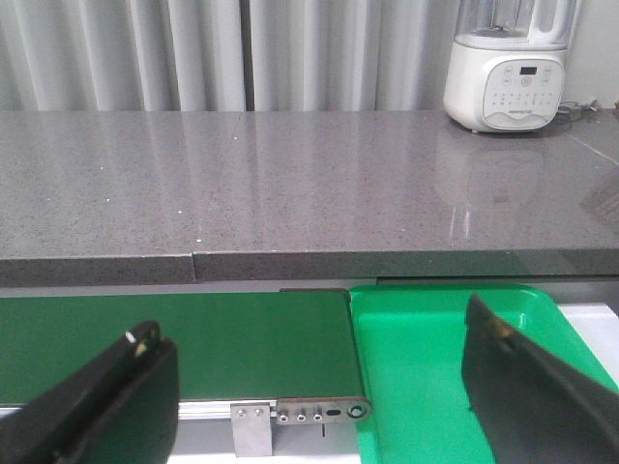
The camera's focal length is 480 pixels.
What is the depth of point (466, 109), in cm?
95.9
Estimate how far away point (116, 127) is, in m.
1.018
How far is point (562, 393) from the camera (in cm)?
7.7
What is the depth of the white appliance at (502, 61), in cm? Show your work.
Real size ≈ 21.1 cm
Endpoints: (452, 53), (564, 72)
Size in the image = √((564 − 452)² + (72 − 53)²) = 114 px
Depth = focal length × real size / size in the image = 480 × 21.1 / 114 = 88.8 cm
